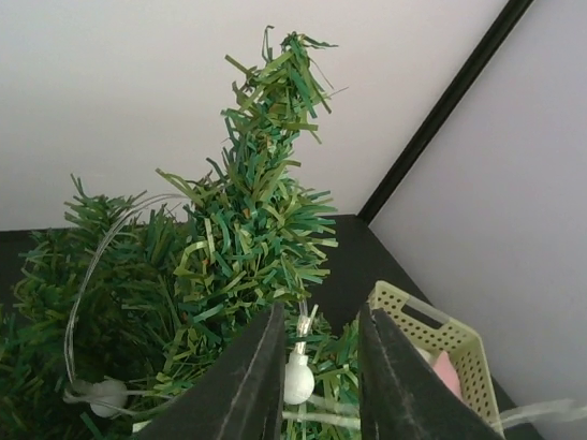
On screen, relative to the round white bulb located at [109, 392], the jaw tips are higher.
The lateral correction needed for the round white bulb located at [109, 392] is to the left.
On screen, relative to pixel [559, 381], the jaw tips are higher.
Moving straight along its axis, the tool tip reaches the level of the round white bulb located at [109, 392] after 2 in.
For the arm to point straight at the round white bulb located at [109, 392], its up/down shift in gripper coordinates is 3 in down.
